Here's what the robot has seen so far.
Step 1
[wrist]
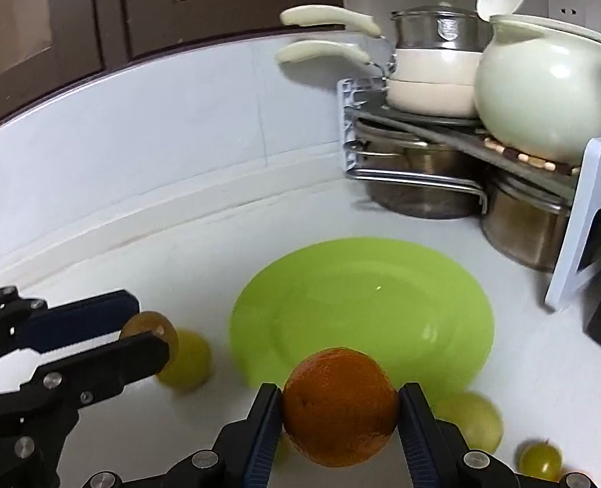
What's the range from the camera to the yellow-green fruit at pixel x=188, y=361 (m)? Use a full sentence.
From the lens, the yellow-green fruit at pixel x=188, y=361 is about 0.241 m away.
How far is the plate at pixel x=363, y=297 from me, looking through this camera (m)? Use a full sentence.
Along the camera's viewing axis, the plate at pixel x=363, y=297 is 0.319 m out.
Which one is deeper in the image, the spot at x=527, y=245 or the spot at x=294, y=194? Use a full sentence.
Looking at the spot at x=294, y=194 and the spot at x=527, y=245, the one further back is the spot at x=294, y=194.
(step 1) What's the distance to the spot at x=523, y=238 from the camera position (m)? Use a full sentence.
The spot at x=523, y=238 appears at a camera distance of 0.322 m.
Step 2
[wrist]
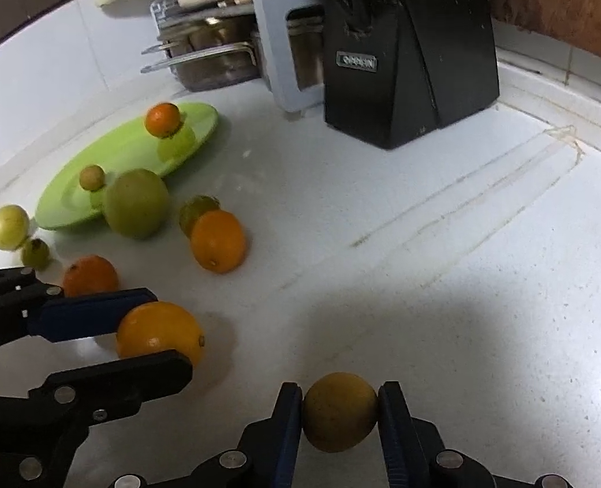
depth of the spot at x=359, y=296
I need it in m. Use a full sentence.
The distance between the lens and the spot at x=359, y=296 is 0.173 m.
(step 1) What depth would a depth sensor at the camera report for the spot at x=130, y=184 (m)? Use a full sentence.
Measured from the camera, the spot at x=130, y=184 is 0.479 m away.
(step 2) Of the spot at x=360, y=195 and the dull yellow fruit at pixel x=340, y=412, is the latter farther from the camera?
no
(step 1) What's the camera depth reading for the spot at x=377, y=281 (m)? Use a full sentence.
The scene depth at the spot at x=377, y=281 is 0.337 m.
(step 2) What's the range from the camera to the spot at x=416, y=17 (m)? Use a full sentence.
The spot at x=416, y=17 lies at roughly 0.201 m from the camera.
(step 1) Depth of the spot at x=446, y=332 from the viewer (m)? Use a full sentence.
The distance from the camera to the spot at x=446, y=332 is 0.262 m.
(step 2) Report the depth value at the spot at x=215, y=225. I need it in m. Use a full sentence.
From the lens, the spot at x=215, y=225 is about 0.191 m away.
